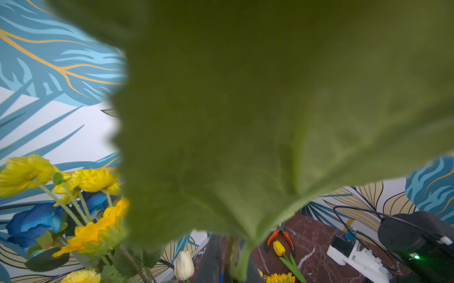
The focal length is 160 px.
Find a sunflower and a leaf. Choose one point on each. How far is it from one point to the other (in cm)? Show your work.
Sunflower: at (98, 237), depth ≈ 17.8 cm
Leaf: at (43, 262), depth ≈ 21.7 cm
Gap in the image plane ≈ 12.1 cm
Depth gap = 21.7 − 17.8 = 3.9 cm
Distance = √(gap in the image plane² + depth gap²) = √(12.1² + 3.9²) = 12.7 cm
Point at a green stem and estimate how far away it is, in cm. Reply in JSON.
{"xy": [40, 185], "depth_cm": 23.5}
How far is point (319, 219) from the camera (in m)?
0.740
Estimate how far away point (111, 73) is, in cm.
43.3
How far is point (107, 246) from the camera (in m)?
0.183
